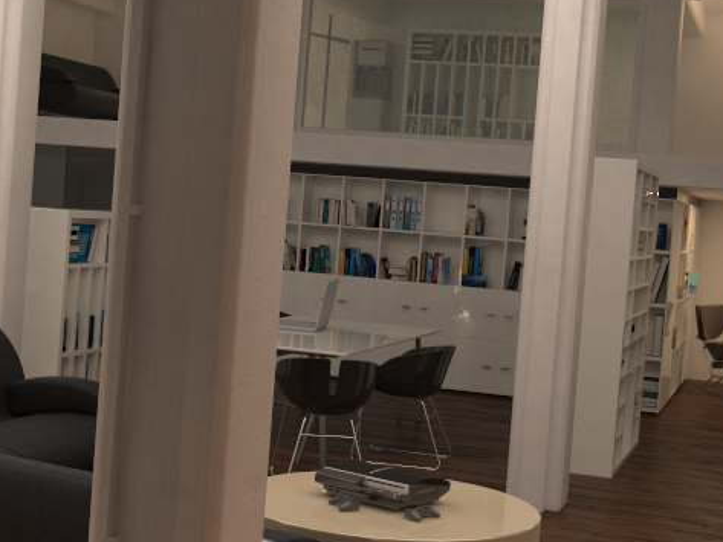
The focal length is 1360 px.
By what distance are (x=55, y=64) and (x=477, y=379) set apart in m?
8.55

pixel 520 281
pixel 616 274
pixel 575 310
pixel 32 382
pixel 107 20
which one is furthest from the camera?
pixel 107 20

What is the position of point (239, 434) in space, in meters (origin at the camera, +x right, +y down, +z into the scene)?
(-0.35, 0.47, 3.93)

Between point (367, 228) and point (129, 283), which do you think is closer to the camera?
point (129, 283)

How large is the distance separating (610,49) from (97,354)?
731 centimetres

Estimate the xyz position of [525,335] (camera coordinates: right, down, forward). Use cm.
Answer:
(121, 47, 998)

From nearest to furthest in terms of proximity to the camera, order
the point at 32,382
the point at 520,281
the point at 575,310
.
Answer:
the point at 32,382, the point at 575,310, the point at 520,281

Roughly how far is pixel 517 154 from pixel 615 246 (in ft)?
13.9

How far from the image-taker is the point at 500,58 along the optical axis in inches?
654

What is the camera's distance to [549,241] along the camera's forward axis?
984cm

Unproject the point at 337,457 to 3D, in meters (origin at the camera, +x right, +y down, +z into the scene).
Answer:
(-0.20, 1.58, 11.52)

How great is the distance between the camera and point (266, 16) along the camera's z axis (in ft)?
12.6

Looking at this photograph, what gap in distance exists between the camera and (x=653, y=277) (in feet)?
50.8

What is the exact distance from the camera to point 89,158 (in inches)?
890

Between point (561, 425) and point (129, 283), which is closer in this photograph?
point (129, 283)

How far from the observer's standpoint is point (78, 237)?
41.4 feet

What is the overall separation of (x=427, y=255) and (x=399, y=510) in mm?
9368

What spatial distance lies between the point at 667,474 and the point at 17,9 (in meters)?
6.80

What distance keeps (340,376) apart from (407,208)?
6.60 meters

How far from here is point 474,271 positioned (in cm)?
1615

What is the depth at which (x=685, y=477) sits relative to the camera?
11.7m

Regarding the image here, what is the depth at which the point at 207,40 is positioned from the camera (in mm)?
3802

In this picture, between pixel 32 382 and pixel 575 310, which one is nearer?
pixel 32 382
